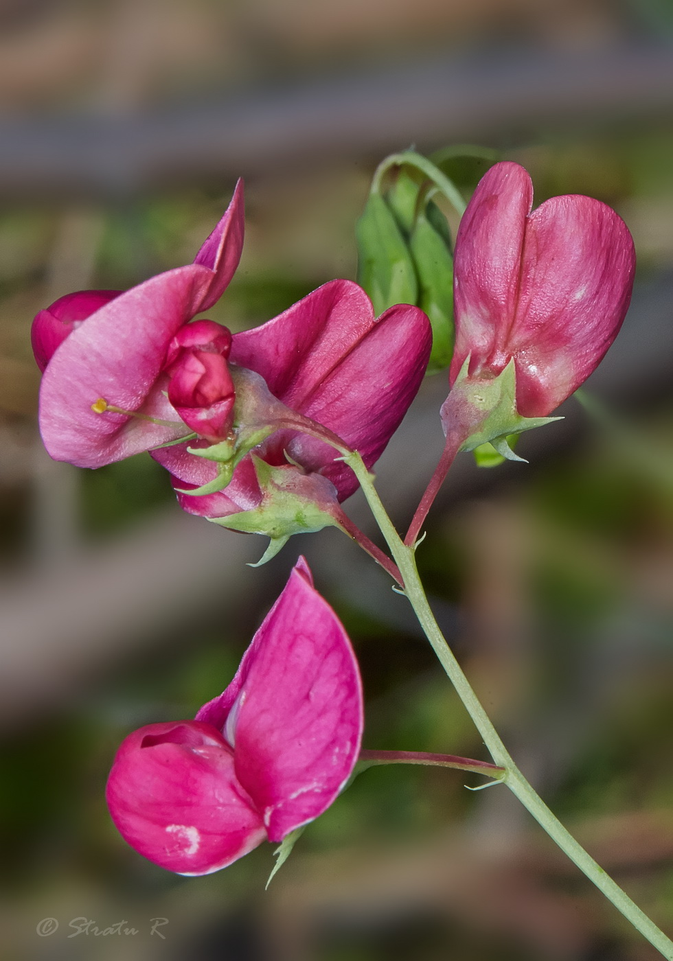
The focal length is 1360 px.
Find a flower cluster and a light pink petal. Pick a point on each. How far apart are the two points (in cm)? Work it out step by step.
Flower cluster: at (296, 470), depth ≈ 8.8 cm
Light pink petal: at (293, 710), depth ≈ 8.1 cm
Difference across the image ≈ 1.4 cm
Depth difference = 8.8 - 8.1 = 0.7 cm
Distance = sqrt(difference across the image^2 + depth difference^2) = sqrt(1.4^2 + 0.7^2) = 1.6 cm
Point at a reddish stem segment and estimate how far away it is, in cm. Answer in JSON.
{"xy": [430, 761], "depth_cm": 8.2}
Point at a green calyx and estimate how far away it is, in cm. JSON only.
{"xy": [285, 506], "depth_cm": 8.7}
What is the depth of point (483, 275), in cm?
8.9
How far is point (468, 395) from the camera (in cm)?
9.0
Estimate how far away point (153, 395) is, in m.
0.08
